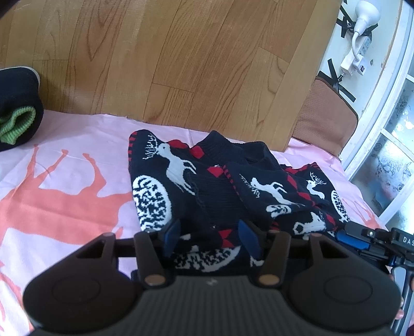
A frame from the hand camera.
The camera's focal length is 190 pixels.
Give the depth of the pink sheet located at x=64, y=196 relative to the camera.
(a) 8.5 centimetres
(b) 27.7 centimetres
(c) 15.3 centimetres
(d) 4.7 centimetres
(c) 15.3 centimetres
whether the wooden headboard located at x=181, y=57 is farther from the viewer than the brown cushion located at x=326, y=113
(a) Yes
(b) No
(b) No
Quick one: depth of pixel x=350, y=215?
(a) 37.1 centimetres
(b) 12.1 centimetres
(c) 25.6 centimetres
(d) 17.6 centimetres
(a) 37.1 centimetres
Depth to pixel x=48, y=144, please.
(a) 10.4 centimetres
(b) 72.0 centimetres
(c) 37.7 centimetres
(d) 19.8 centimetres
(d) 19.8 centimetres
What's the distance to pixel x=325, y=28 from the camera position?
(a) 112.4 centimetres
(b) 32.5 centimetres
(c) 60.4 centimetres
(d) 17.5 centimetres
(b) 32.5 centimetres
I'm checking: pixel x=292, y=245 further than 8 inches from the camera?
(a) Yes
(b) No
(b) No
